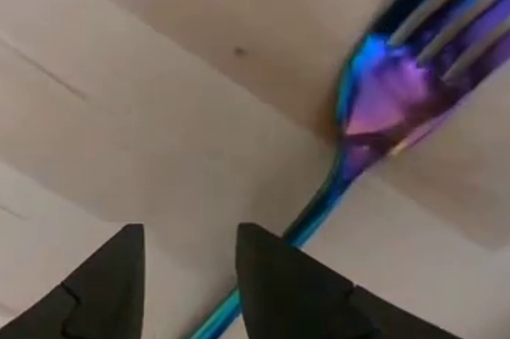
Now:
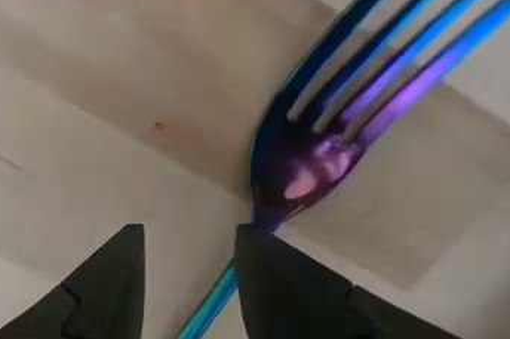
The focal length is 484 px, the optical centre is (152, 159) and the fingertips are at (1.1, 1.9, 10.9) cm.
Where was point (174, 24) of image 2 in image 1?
out of view
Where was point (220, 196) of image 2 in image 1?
[300, 136]
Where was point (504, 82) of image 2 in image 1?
out of view
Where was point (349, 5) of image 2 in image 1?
out of view
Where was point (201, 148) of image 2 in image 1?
[283, 80]
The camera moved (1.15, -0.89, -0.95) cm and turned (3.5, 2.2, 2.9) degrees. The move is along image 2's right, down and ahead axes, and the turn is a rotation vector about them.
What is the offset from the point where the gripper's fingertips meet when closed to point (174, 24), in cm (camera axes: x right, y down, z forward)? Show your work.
In image 1: out of view, so can't triangulate
Depth by eye: about 10.0 cm
Right of the camera = (x - centre x) * depth / focal length = (174 - 152) * 10.0 / 484 = 0.5 cm
Down from the camera = (y - centre y) * depth / focal length = (24 - 159) * 10.0 / 484 = -2.8 cm
Offset = (right, down, depth) - fingertips = (0.5, -2.8, 10.0) - (1.1, 1.9, 10.9) = (-0.6, -4.7, -0.9) cm
Is that point where the fingertips would close? no
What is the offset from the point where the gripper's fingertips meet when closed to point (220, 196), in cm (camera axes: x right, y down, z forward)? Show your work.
In image 1: (300, 136)
Lens distortion: small
With the camera's turn undone = (300, 136) rotated by (-3.5, -2.2, -2.9) degrees = (279, 159)
Disparity in x = 279 - 220 = 59 px
Pixels from centre = 279 - 152 = 127 px
Depth = (focal length * move right - pixels from centre * move ahead) / disparity = (484 * 1.15 - 127 * (-0.95)) / 59 = (556.6 - (-120.65)) / 59 = 677.25 / 59 = 11.5 cm
Right of the camera = (x - centre x) * depth / focal length = (220 - 152) * 11.5 / 484 = 1.6 cm
Down from the camera = (y - centre y) * depth / focal length = (196 - 159) * 11.5 / 484 = 0.9 cm
Offset = (right, down, depth) - fingertips = (1.6, 0.9, 11.5) - (1.1, 1.9, 10.9) = (0.5, -1.0, 0.6) cm
Is that point where the fingertips would close? maybe
